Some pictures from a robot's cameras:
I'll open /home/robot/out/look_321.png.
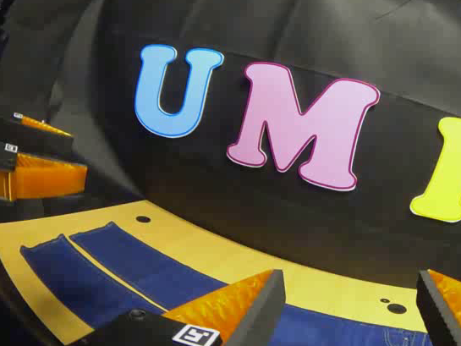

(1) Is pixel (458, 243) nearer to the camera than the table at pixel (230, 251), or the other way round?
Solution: Pixel (458, 243) is closer.
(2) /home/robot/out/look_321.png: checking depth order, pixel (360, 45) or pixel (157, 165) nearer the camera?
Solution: Pixel (360, 45) is the nearer one.
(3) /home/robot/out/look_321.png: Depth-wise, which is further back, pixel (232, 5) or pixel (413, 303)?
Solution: The more distant is pixel (232, 5).
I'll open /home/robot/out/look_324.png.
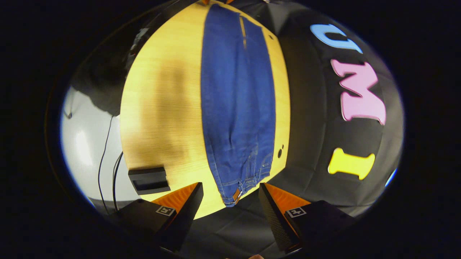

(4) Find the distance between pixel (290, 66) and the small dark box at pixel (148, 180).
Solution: 88.0 centimetres
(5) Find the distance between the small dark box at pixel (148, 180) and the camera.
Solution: Its depth is about 15.3 centimetres.
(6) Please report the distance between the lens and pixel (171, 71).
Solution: It's 18.1 centimetres away.
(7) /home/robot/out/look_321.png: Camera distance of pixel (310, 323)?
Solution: Roughly 50.7 centimetres.
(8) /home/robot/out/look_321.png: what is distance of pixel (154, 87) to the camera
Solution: It's roughly 84.5 centimetres from the lens.
